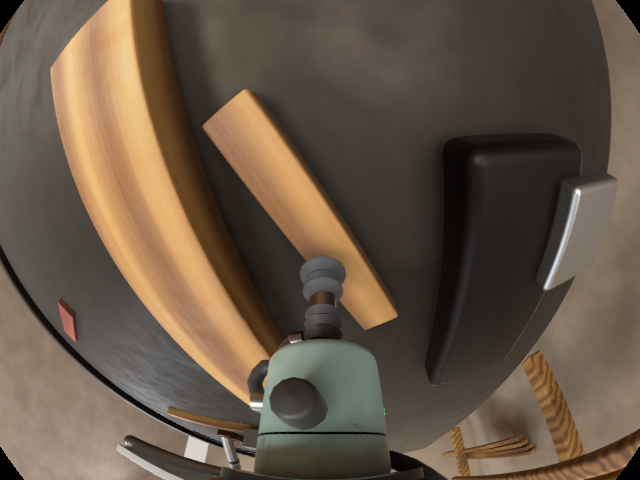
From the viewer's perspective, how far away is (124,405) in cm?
151.2

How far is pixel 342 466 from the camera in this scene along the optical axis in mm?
34

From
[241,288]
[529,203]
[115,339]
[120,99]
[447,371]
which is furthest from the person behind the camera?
[115,339]

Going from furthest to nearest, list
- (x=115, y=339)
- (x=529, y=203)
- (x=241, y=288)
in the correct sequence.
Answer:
(x=115, y=339), (x=241, y=288), (x=529, y=203)

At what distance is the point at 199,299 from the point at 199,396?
393 millimetres

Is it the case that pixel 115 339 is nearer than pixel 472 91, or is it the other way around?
pixel 472 91

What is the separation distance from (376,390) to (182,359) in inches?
12.52

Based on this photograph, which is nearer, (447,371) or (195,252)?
(195,252)

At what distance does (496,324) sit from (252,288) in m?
0.204

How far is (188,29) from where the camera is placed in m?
0.076

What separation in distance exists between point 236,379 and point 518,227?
0.272m

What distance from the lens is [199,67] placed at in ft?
0.299

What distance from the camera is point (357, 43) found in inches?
3.43

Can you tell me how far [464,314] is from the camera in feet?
0.437

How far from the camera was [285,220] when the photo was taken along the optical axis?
0.122 meters

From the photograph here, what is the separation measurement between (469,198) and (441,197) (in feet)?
0.124

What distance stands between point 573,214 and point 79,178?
0.991ft

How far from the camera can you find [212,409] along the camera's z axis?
0.398 m

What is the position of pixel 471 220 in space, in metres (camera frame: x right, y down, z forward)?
(0.077, -0.010, 0.099)

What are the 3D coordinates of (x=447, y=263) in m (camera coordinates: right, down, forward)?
(0.085, 0.016, 0.136)

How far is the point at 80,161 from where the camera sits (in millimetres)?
81

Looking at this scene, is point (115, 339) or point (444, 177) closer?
point (444, 177)

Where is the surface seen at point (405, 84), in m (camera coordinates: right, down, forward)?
(0.046, -0.084, 0.098)
